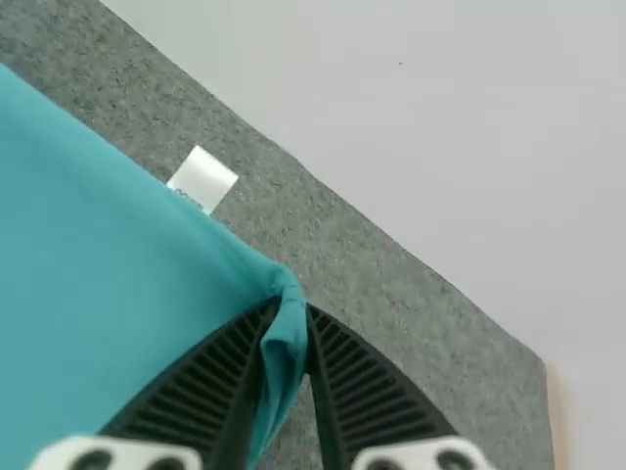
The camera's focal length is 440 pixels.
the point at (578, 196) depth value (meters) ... 0.368
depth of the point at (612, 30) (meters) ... 0.275
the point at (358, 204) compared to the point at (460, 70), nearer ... point at (460, 70)
